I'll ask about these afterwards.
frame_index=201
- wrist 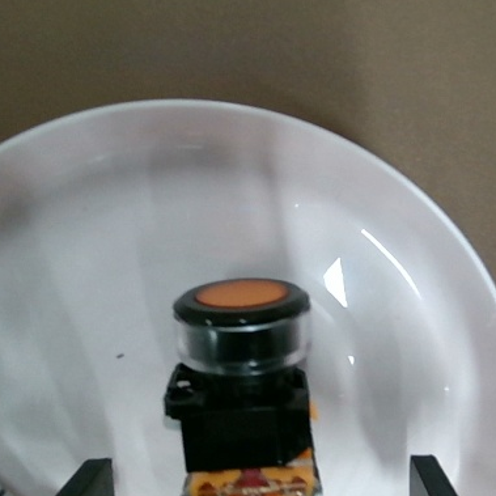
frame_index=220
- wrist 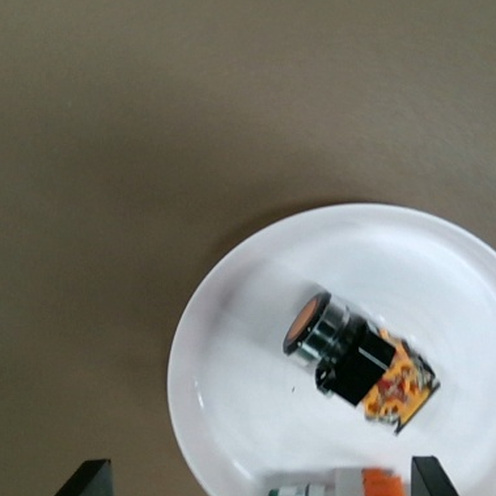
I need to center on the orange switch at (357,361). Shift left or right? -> Right.
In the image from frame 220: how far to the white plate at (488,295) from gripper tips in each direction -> 4 in to the right; 2 in up; 3 in forward.
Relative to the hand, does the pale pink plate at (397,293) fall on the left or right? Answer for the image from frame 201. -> Right.
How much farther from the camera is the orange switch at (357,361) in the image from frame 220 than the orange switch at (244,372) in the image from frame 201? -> 4 in.
